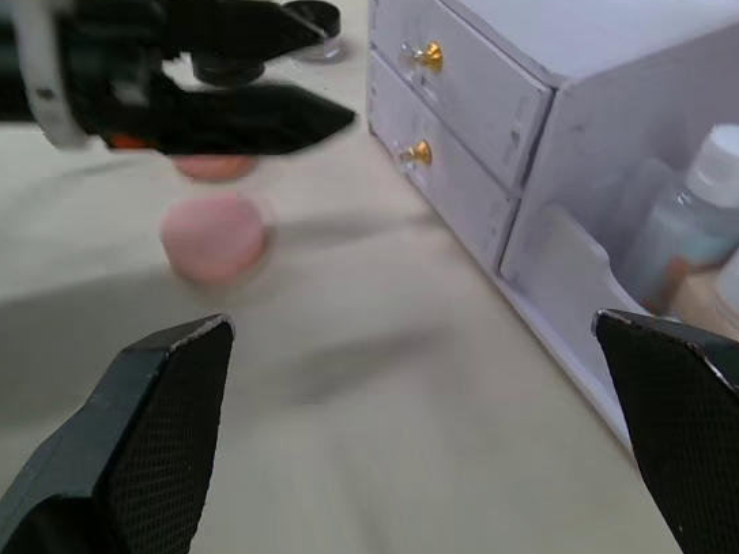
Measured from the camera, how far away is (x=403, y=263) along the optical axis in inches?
11.33

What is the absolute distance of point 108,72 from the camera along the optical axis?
190 millimetres

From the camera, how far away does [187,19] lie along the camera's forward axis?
0.702 feet

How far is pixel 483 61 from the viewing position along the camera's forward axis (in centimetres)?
22.0

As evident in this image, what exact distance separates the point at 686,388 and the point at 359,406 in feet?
0.553

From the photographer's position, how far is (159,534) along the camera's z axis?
0.067 meters

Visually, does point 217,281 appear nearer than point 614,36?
No

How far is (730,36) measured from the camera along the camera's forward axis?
8.25 inches

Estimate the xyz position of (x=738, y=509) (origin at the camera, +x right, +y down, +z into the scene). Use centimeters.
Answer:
(4.6, 2.9, 6.5)

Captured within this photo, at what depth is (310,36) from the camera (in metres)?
0.245

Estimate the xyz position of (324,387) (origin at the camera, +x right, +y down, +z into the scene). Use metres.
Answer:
(-0.020, 0.049, 0.236)

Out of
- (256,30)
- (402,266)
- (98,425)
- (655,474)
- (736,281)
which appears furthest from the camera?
(402,266)

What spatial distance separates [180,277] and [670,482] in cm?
24.5

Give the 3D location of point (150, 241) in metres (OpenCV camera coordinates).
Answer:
(-0.120, -0.019, 0.291)

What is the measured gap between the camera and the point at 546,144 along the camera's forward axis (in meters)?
0.207

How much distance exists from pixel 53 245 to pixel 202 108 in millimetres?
143

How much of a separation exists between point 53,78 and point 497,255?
0.658 feet

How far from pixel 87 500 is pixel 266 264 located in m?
0.233

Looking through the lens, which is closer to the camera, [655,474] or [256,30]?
[655,474]

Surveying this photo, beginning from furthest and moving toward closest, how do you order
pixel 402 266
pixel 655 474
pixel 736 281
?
1. pixel 402 266
2. pixel 736 281
3. pixel 655 474

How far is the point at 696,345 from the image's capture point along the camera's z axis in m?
0.074

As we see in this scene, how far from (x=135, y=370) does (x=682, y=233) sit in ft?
0.649

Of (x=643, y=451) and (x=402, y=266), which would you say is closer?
(x=643, y=451)
